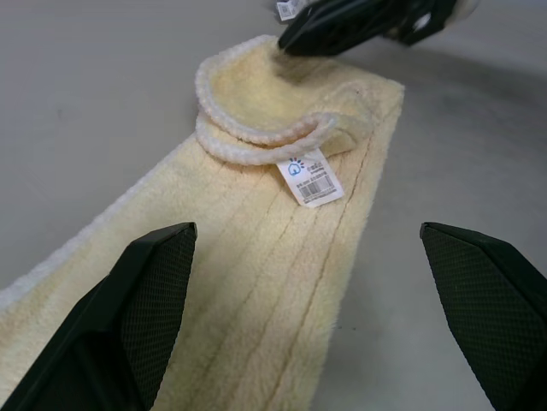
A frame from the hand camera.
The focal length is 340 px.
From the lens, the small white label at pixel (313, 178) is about 17.3 cm away.
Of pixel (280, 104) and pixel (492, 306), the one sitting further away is pixel (280, 104).
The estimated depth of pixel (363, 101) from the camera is 22.7 cm.
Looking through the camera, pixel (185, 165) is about 18.2 cm away.
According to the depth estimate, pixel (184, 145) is 19.2 cm from the camera.
